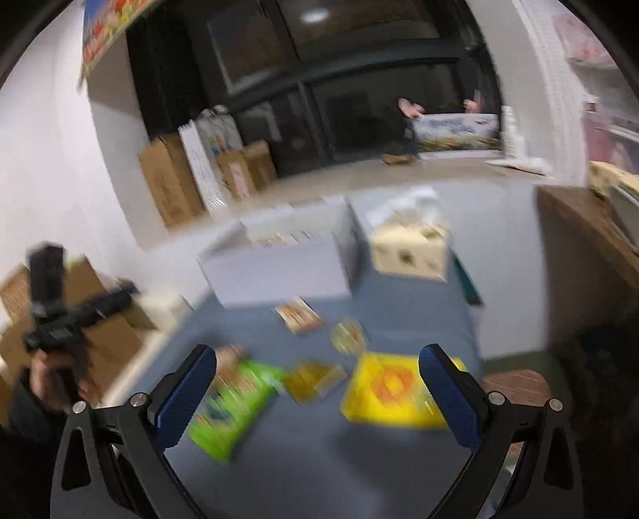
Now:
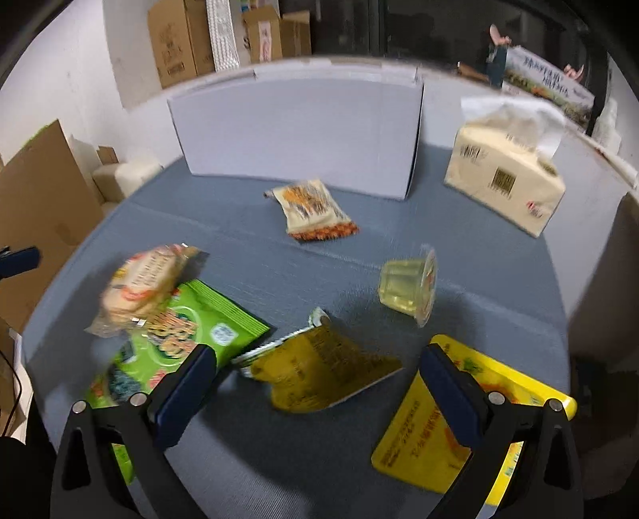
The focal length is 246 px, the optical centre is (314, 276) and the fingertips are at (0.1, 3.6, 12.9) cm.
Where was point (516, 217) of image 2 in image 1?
[424, 273]
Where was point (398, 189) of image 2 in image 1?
[343, 289]
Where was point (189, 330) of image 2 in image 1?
[251, 381]
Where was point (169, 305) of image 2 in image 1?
[237, 373]
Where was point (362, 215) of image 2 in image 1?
[327, 311]
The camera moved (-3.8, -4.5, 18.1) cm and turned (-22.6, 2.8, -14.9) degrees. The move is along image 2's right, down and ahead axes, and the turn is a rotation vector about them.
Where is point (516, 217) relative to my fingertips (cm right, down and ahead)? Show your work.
In image 1: (424, 273)
Lens distortion: too large to triangulate
Estimated depth ~ 19.6 cm
Right of the camera ~ 22.2 cm
Down from the camera ~ -6.5 cm
From the fingertips = (right, down, depth) - fingertips = (22.2, -6.5, 19.6) - (0.1, 3.6, 12.9) = (22.1, -10.1, 6.7) cm
Between the fingers? no
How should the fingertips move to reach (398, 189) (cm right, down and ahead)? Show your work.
In image 1: (343, 289)
Lens distortion: too large to triangulate
Estimated depth ~ 22.0 cm
Right of the camera ~ 8.2 cm
Down from the camera ~ -8.5 cm
From the fingertips = (right, down, depth) - fingertips = (8.2, -8.5, 22.0) - (0.1, 3.6, 12.9) = (8.1, -12.1, 9.1) cm
Between the fingers? no
